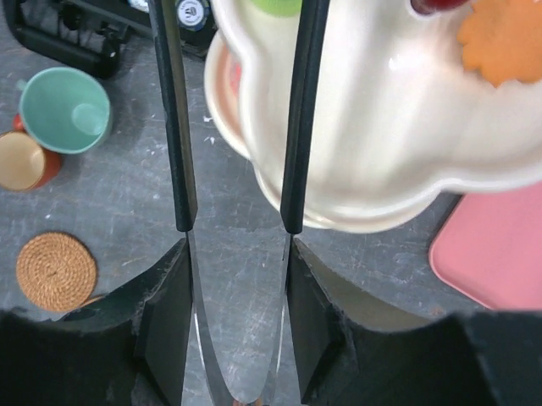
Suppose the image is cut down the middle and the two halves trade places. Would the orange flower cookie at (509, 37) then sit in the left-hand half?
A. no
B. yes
B.

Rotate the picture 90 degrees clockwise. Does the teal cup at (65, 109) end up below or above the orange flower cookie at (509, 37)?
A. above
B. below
A.

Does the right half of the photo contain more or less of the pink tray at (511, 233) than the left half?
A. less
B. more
B.

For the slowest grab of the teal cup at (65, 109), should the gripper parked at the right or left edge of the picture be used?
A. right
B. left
A.

